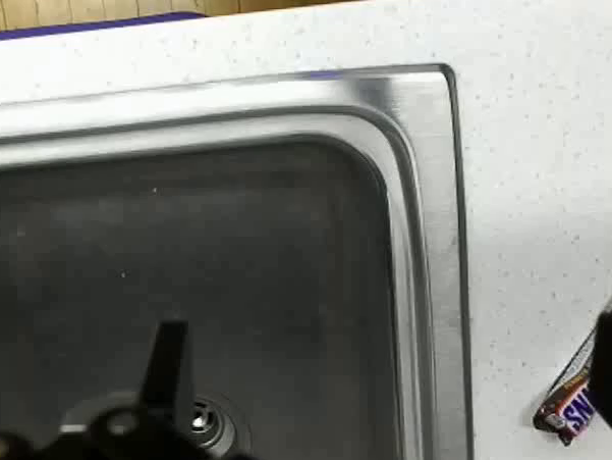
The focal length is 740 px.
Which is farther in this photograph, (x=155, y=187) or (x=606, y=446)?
(x=155, y=187)

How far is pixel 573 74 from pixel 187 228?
1.052 ft

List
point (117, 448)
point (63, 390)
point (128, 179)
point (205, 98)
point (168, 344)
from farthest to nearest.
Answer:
point (63, 390), point (128, 179), point (205, 98), point (168, 344), point (117, 448)

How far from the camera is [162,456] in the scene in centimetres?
10.1

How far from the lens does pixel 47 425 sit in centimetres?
66.9

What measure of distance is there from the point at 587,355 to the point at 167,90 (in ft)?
1.124

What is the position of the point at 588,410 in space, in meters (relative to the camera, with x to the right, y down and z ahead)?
(0.195, 0.126, 0.527)

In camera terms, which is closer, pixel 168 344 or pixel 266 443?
pixel 168 344

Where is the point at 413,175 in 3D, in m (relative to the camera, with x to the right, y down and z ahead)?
(0.070, -0.035, 0.499)

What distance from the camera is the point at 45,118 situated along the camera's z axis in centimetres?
47.7

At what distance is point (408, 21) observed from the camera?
1.570 ft

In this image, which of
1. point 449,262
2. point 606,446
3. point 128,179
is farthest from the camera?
point 128,179

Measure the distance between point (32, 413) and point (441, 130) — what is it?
44.7cm

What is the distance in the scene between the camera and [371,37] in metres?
0.479

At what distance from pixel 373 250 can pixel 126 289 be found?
0.750 ft

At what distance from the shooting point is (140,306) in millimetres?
648

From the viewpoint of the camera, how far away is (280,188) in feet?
2.058

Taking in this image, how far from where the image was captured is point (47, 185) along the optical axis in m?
0.616

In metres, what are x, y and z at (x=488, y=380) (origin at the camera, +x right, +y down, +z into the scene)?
(0.130, 0.108, 0.538)

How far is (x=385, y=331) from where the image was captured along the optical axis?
55.4 centimetres

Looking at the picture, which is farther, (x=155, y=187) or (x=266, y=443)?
(x=266, y=443)

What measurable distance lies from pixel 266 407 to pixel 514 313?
25.8cm

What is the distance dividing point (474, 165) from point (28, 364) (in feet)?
1.394
